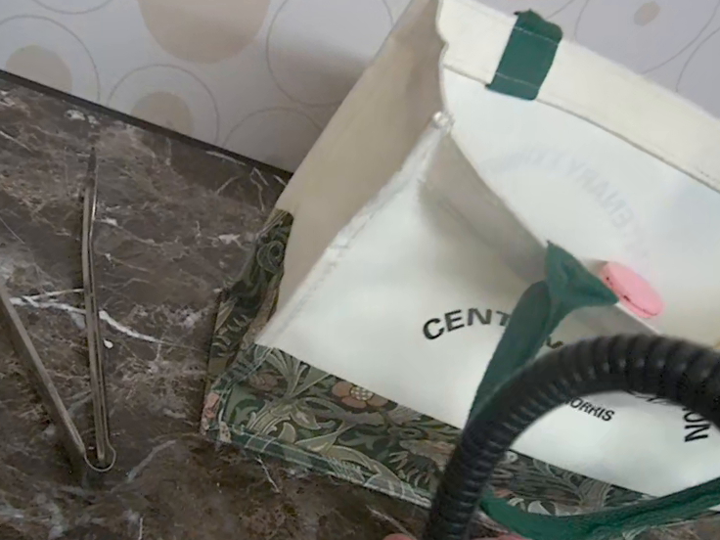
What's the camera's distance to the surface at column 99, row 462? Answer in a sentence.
It's roughly 34.5 centimetres from the lens.
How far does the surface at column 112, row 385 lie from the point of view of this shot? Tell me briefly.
Roughly 38.3 centimetres from the viewpoint.
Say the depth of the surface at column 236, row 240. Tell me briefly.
Depth: 52.7 centimetres.
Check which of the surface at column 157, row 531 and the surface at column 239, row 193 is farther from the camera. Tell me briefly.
Looks like the surface at column 239, row 193.
